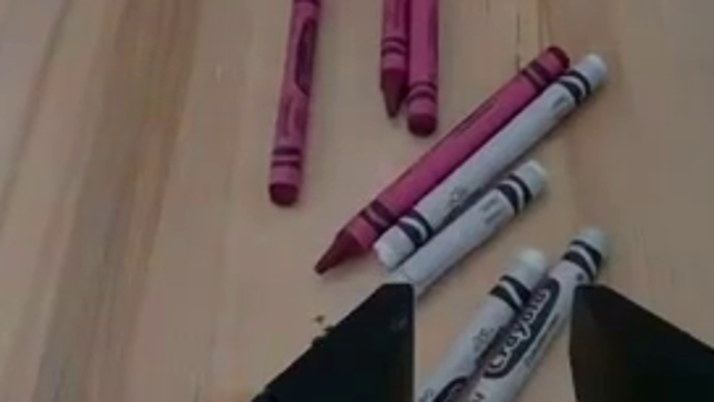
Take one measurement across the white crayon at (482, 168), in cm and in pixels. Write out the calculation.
True size ≈ 8.3 cm
Edges: (380, 260), (601, 62)
Apparent size = √((601 − 380)² + (260 − 62)²) = 297 px
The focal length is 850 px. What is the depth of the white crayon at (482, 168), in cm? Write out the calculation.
Depth = focal length × true size / apparent size = 850 × 8.3 / 297 = 23.8 cm
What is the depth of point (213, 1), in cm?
28.0
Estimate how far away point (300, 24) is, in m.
0.261
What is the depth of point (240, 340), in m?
0.213
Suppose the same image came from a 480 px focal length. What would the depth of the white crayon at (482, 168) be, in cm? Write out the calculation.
Depth = focal length × true size / apparent size = 480 × 8.3 / 297 = 13.4 cm
